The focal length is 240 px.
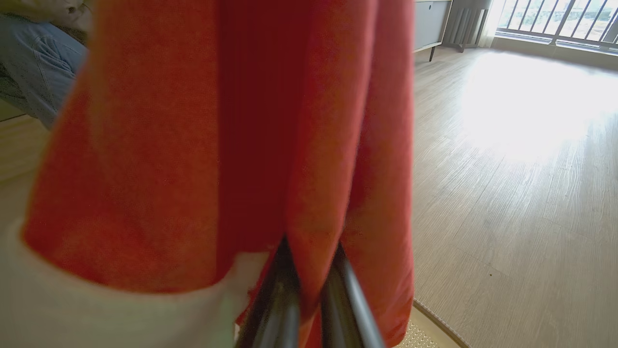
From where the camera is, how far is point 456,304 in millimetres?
523

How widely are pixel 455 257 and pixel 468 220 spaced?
0.160 metres

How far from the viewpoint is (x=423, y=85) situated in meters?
1.628

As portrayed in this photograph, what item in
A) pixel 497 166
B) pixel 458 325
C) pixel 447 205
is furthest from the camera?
pixel 497 166

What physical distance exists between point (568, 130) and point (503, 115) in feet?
0.942

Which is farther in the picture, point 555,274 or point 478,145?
point 478,145

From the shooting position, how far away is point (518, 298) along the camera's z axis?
0.525m

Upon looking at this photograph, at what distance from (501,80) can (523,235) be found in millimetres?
1548

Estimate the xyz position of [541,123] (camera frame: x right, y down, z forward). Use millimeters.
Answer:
(1204, -248, 1175)

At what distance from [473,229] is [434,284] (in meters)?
0.239

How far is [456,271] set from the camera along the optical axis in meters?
0.584

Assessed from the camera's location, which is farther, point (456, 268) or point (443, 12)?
point (443, 12)

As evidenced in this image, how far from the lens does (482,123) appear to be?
118.6cm

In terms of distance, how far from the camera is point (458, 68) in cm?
191.7

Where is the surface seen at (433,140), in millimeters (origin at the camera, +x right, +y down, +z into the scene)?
(569, -142, 1072)

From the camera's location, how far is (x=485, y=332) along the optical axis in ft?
1.558

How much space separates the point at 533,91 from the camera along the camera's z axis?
59.82 inches

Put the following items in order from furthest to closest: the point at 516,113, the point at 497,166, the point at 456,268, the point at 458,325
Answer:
the point at 516,113 → the point at 497,166 → the point at 456,268 → the point at 458,325

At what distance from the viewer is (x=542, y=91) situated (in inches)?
60.13

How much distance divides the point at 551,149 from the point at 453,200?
2.135ft

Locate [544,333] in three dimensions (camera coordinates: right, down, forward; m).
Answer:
(0.495, 0.338, 0.464)

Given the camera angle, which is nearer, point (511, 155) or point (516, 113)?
point (511, 155)

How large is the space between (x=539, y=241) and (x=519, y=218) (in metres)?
0.085
